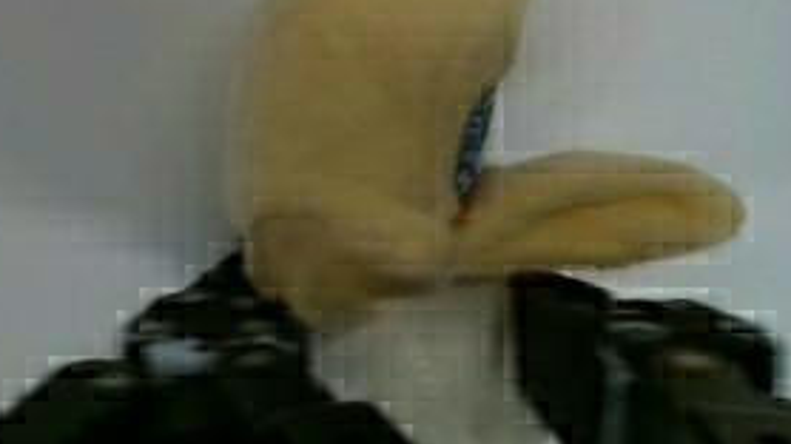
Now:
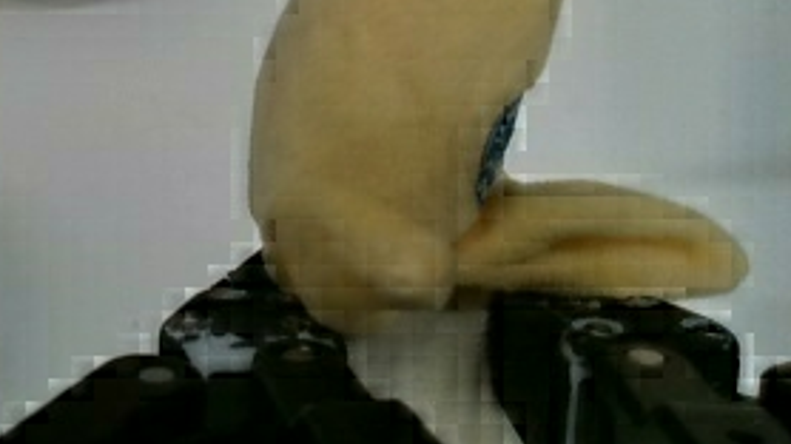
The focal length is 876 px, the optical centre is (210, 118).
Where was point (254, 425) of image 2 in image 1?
on the gripper
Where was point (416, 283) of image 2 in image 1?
moved
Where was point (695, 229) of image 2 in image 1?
moved
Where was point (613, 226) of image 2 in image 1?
moved
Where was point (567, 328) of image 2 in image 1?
on the gripper
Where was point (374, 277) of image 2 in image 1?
moved
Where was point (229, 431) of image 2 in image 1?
on the gripper
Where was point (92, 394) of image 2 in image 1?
on the gripper
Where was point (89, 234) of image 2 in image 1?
out of view
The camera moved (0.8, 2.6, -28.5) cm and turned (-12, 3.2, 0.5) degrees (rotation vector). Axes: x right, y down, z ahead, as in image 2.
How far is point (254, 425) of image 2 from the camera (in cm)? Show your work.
Same point in image 1: it moves with the camera, so can't triangulate
Depth ≈ 10.5 cm
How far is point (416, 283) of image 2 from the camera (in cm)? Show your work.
Same point in image 1: it moved, so can't triangulate
Depth ≈ 12.5 cm
